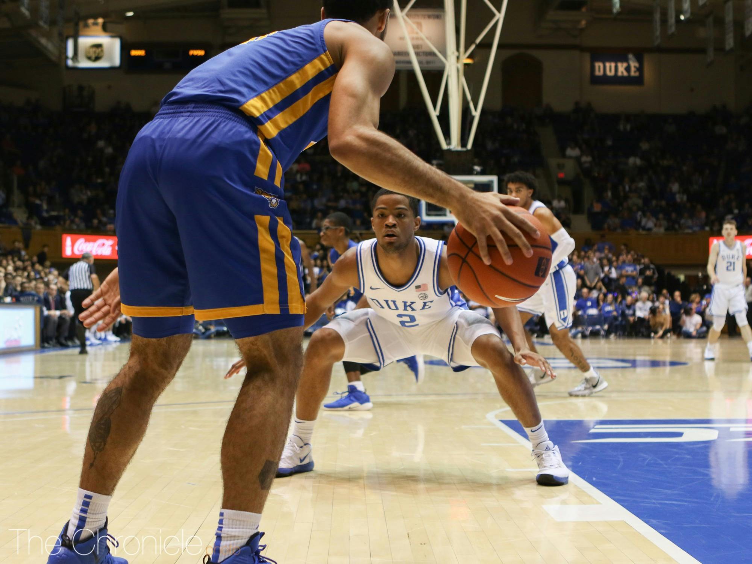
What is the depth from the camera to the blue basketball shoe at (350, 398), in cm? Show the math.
Opposite edges: (323, 406), (372, 406)
Real span across the line of sight ≈ 38.2 cm
Span in the image = 372 - 323 = 49 px
Focal length ≈ 740 px
Depth = focal length × real span / span in the image = 740 × 38.2 / 49 = 576.9 cm
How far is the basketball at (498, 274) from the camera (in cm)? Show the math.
Opposite edges: (446, 255), (552, 255)
Real span across the line of sight ≈ 31.0 cm
Span in the image = 552 - 446 = 106 px
Depth = focal length × real span / span in the image = 740 × 31.0 / 106 = 216.4 cm
